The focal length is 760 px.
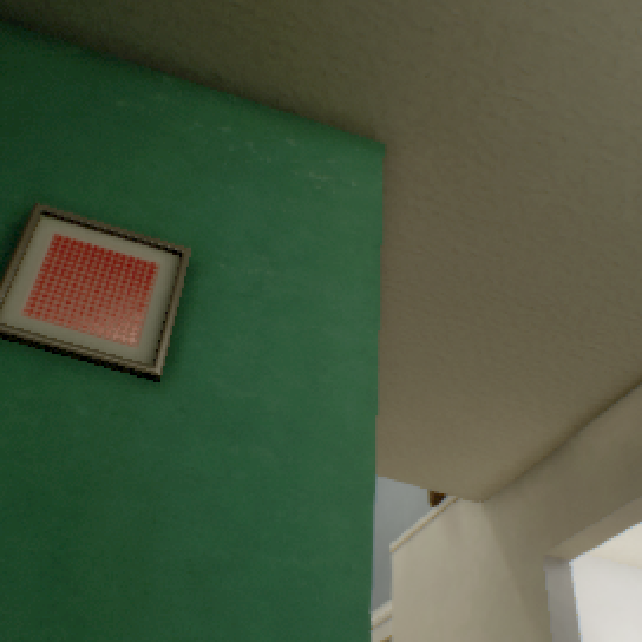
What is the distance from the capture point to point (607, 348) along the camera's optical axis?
2.77 m

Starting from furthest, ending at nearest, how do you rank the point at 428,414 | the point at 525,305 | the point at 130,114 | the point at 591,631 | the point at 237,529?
the point at 591,631 → the point at 428,414 → the point at 525,305 → the point at 130,114 → the point at 237,529

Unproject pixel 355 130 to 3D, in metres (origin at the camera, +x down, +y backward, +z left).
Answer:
(-0.51, -2.14, -0.08)

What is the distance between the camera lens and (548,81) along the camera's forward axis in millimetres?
2018

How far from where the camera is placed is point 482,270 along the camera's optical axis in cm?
252

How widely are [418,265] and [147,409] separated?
4.39 ft

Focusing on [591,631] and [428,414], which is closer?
[428,414]

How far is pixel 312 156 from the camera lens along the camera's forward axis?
2024mm

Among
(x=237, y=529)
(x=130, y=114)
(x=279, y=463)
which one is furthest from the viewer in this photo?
(x=130, y=114)

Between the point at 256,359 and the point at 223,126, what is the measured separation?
731mm

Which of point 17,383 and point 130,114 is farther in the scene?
point 130,114

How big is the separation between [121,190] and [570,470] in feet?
7.19

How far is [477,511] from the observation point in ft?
12.0

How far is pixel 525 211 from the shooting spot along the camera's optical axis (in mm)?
2331

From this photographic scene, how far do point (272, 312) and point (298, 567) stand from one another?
565 mm

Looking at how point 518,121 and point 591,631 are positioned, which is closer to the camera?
point 518,121

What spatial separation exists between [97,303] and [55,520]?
18.3 inches

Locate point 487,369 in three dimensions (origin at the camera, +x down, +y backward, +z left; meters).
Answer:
(0.19, -2.90, -0.59)

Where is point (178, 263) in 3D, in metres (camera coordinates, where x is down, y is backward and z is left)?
(-0.12, -1.62, 0.32)

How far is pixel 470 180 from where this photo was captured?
2253mm

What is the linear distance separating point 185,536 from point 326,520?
0.27m

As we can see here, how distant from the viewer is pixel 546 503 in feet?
10.5

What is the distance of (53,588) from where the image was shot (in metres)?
1.12
